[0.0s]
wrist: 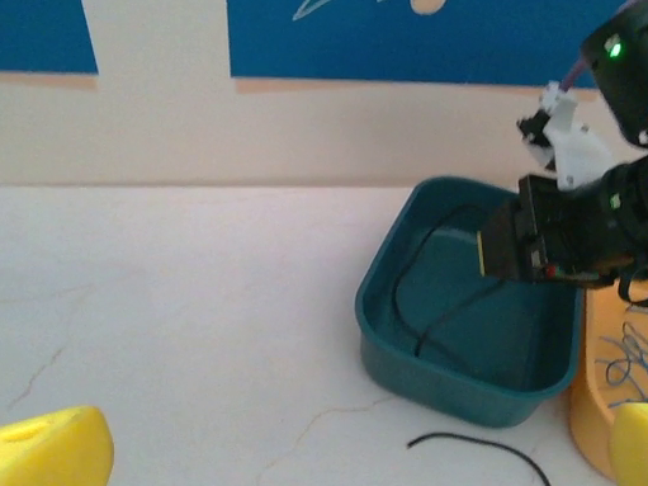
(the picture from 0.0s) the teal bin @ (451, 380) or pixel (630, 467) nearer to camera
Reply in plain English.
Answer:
That would be pixel (630, 467).
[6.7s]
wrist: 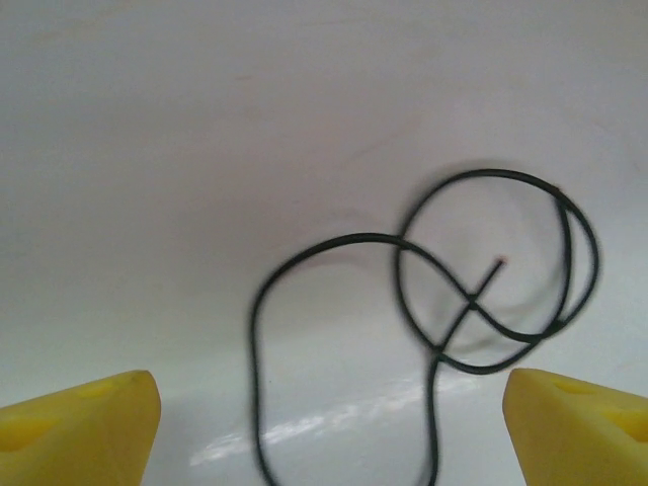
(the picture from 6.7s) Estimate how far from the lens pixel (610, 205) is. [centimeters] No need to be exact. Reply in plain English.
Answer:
17 cm from the camera.
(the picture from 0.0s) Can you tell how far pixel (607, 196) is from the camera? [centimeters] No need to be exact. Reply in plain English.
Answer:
Somewhere near 27 cm.
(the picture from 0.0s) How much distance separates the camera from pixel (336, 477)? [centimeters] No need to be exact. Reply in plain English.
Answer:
Its depth is about 33 cm.
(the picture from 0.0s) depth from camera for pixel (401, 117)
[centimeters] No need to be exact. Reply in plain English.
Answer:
Close to 55 cm.
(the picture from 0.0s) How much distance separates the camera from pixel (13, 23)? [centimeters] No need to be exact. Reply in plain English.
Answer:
It's about 45 cm away.
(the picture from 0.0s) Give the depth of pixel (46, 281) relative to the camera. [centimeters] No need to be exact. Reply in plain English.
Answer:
45 cm, roughly.
